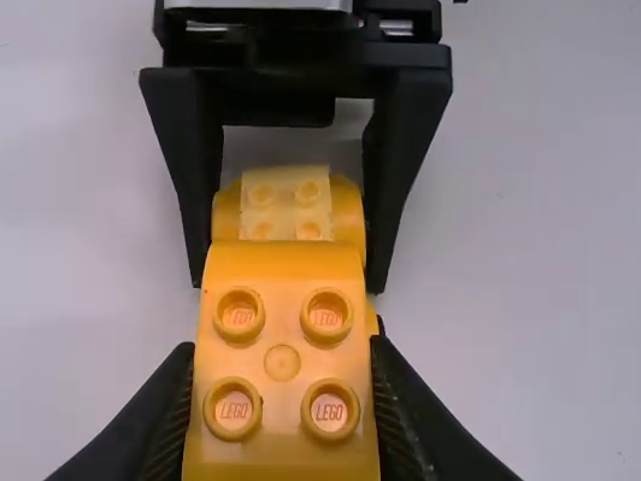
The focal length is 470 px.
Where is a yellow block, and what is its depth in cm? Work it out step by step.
Location: (282, 389)
Endpoints: (194, 361), (369, 361)
Span in the image = 369 - 194 = 175 px
Actual span: about 3.1 cm
Distance from the camera = focal length * actual span / span in the image = 470 * 3.1 / 175 = 8.3 cm
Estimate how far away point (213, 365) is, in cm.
8.3
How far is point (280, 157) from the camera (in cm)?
22.4
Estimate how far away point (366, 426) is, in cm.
7.7
